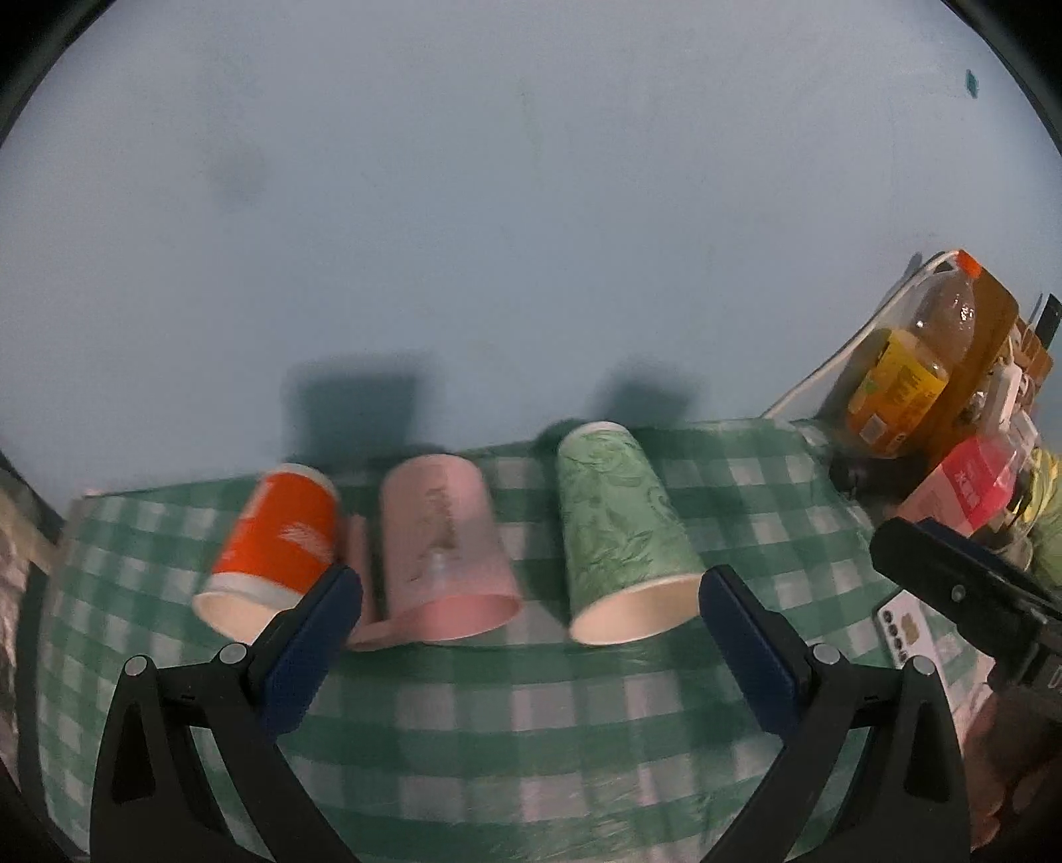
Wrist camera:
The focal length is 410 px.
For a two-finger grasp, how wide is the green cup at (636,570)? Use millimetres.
70
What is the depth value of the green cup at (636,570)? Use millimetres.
188
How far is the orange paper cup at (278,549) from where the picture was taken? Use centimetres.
18.8
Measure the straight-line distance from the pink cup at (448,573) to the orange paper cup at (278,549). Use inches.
3.8
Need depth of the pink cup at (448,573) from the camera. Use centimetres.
18.9
